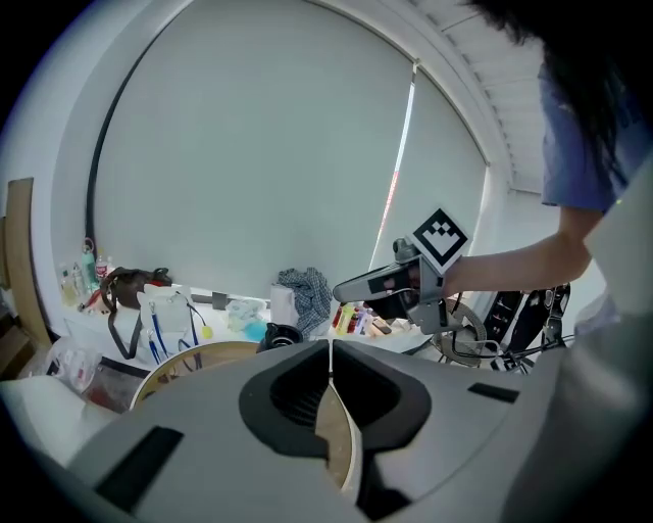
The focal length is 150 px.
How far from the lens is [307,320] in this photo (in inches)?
25.90

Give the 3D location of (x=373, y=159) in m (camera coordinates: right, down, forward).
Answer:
(0.259, -0.579, 0.758)

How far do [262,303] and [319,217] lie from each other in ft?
1.744

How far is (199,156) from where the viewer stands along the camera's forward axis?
0.467m

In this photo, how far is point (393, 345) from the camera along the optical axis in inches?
40.08

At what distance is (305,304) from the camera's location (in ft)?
2.230

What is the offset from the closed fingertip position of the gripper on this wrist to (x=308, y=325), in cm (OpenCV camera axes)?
(-9.3, 22.4, 53.8)

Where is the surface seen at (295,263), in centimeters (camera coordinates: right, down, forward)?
(-16.4, 0.3, 76.6)

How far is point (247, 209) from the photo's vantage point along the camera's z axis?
24.26 inches

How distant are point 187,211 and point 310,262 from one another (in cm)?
63.2

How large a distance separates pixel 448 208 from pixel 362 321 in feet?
4.182

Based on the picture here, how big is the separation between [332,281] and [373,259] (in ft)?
1.042

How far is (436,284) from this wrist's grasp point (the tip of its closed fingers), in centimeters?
13.0

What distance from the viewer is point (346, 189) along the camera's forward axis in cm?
75.2

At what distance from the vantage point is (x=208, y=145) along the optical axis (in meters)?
0.467

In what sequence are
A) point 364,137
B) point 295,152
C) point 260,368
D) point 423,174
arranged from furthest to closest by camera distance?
point 423,174 > point 364,137 > point 295,152 > point 260,368

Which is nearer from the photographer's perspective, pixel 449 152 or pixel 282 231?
pixel 282 231

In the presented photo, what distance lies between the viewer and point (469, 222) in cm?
143.4

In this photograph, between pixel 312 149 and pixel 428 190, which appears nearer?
pixel 312 149

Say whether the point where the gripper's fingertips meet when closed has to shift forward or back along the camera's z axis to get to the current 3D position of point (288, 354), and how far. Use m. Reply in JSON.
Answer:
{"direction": "back", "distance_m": 0.031}

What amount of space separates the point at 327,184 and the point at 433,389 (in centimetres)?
79.6

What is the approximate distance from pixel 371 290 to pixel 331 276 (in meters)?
0.670

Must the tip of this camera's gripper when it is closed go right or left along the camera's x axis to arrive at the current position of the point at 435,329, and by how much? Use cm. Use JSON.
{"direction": "right", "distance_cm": 13.9}

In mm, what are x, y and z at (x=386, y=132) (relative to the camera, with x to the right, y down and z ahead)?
(349, -782, 731)

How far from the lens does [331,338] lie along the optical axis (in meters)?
0.798

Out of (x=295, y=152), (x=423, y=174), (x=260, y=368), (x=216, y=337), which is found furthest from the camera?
(x=423, y=174)
